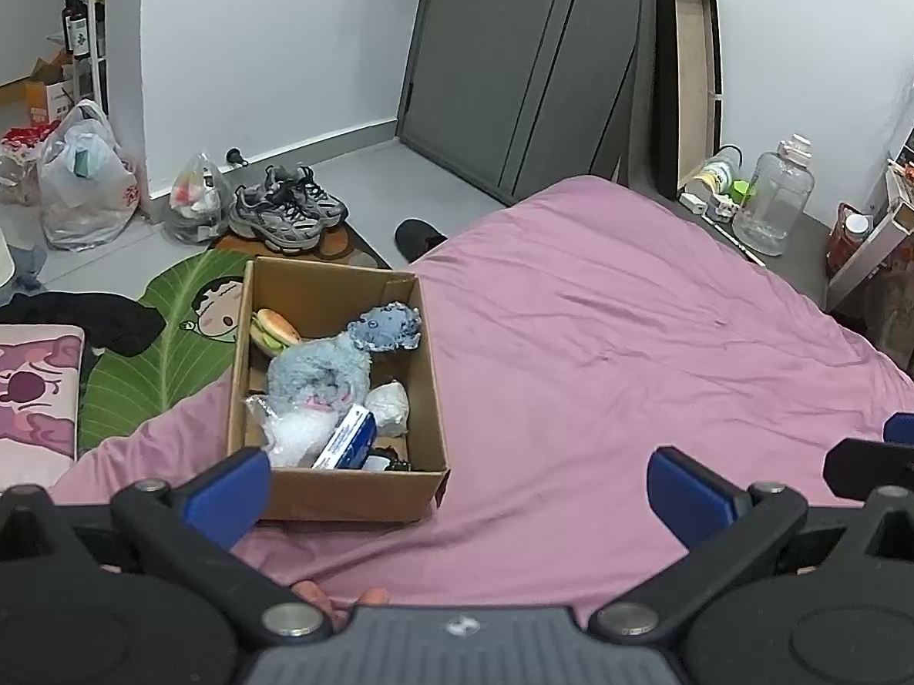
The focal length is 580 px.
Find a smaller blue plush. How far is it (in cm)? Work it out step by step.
Location: (386, 327)
Endpoints: (346, 331), (421, 324)
Apparent span = √((421 − 346)² + (331 − 324)²) = 75 px
Physical span ≈ 6.6 cm
Distance = focal length × physical span ÷ apparent span = 580 × 6.6 ÷ 75 = 51.0 cm
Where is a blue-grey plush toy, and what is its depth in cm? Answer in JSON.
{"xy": [317, 376], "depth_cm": 45.3}
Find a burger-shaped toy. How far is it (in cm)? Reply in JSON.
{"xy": [273, 332], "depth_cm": 47.9}
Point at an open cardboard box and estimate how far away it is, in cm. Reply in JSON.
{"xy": [344, 482], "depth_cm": 37.9}
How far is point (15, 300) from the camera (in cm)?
92.0
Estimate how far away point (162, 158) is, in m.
1.268
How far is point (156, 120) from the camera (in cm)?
119.3
